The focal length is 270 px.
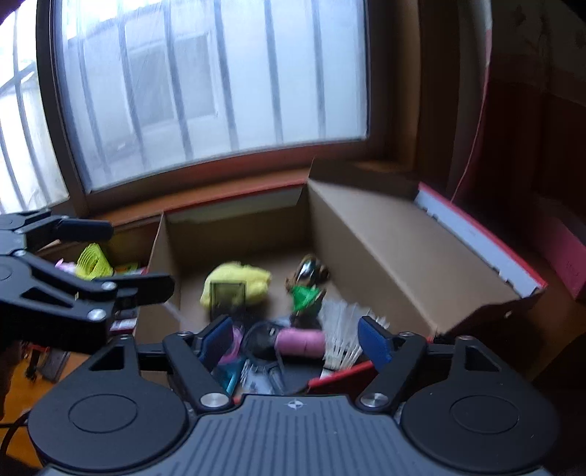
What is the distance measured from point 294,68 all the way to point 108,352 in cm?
69.0

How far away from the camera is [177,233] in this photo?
1.369 feet

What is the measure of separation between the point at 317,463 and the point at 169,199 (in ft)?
1.764

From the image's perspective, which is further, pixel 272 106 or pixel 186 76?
pixel 272 106

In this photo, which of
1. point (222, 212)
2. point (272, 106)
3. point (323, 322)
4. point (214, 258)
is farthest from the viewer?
point (272, 106)

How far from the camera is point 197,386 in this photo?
6.1cm

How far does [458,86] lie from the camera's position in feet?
1.340

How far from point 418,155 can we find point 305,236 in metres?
0.297

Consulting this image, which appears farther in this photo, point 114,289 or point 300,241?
point 300,241

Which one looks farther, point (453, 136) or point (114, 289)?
point (453, 136)

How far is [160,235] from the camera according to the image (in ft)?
1.146

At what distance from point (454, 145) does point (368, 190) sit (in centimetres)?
25.2

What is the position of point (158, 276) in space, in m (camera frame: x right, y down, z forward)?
(-0.080, 0.013, 0.143)

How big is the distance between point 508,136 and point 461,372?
2.149 ft

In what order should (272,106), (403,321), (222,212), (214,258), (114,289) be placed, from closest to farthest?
(114,289), (403,321), (222,212), (214,258), (272,106)

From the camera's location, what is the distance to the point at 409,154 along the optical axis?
519 mm

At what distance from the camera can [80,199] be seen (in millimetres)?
450

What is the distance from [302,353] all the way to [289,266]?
0.643 feet

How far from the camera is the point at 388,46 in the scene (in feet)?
1.394

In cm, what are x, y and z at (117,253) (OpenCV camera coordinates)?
(-34.7, -0.3, 44.3)

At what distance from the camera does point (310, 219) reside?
45.4 cm

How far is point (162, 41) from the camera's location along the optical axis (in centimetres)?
42.5

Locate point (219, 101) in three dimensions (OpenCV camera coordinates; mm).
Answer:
(-185, -368, 561)
